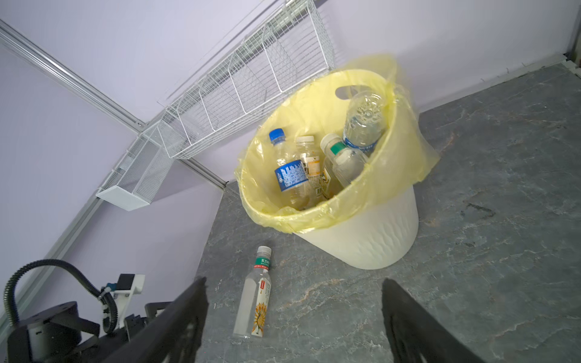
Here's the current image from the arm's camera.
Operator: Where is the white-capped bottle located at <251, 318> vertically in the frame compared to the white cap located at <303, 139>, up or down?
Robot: Down.
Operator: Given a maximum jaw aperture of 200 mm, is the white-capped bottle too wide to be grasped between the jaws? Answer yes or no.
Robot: No.
